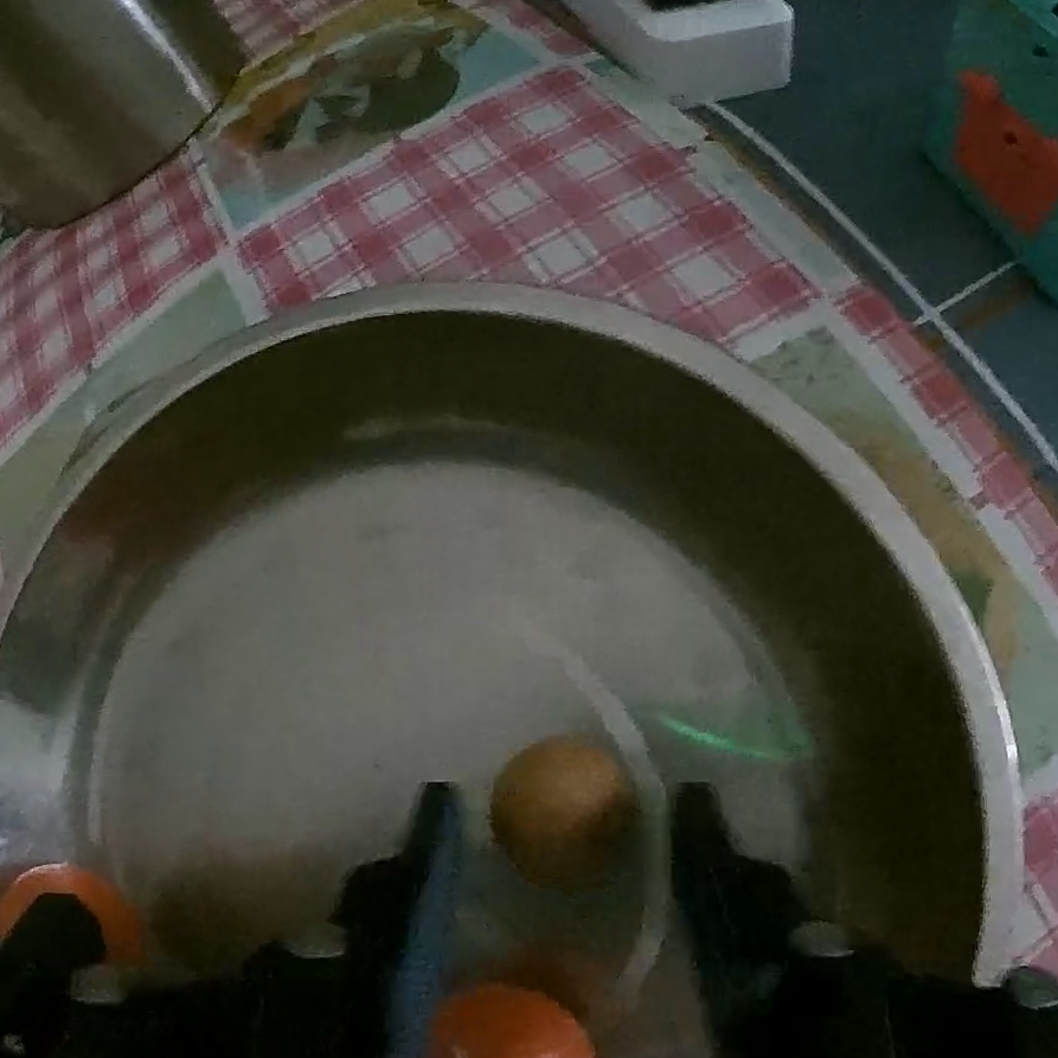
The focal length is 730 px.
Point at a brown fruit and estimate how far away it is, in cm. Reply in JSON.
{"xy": [564, 809], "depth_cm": 13.5}
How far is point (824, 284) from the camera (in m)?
0.160
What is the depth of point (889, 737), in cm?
12.3
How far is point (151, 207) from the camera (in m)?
0.205
